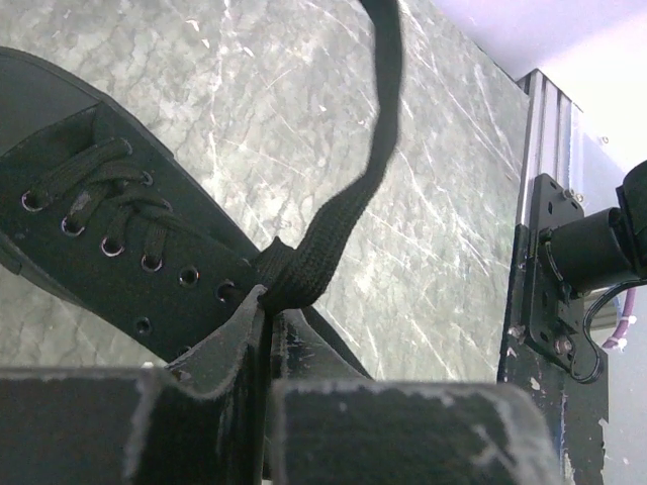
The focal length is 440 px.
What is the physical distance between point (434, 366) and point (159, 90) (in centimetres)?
24.9

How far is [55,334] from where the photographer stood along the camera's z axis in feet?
0.596

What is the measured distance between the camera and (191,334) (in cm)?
17.0

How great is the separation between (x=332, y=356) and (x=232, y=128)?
0.219m

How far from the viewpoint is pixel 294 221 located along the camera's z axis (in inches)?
10.89

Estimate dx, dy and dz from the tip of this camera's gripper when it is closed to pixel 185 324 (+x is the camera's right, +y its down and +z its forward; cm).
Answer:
(-3.8, 1.4, 2.1)

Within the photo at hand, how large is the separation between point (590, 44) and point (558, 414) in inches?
17.36

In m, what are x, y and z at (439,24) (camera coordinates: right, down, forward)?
(0.125, -0.237, 0.482)

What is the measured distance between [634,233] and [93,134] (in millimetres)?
375

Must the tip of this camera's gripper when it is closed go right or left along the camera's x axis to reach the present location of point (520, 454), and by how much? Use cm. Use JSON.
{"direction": "right", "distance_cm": 3.1}

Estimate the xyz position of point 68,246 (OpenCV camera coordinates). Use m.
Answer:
(-0.097, 0.001, 0.159)

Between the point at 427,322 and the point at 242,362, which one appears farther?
the point at 427,322

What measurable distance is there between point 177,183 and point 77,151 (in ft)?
0.148

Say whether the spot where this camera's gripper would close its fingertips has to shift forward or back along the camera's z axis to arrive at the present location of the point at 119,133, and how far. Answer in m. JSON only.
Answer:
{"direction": "forward", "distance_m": 0.042}

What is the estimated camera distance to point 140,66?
0.835 ft

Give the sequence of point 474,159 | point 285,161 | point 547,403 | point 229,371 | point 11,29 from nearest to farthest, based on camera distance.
point 229,371
point 11,29
point 285,161
point 547,403
point 474,159

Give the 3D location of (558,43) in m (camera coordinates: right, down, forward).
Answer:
(0.286, -0.243, 0.552)

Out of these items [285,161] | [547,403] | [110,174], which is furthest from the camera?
[547,403]

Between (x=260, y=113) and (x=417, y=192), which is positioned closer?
(x=260, y=113)

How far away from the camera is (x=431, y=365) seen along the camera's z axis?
0.297 metres

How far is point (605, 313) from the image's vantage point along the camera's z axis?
1.474 ft

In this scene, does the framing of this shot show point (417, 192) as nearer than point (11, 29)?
No

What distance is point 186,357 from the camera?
8.7cm

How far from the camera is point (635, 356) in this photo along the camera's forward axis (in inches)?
17.63

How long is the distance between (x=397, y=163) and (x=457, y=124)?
110 mm

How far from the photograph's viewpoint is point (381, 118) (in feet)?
1.201

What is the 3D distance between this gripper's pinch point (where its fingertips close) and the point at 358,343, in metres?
0.135
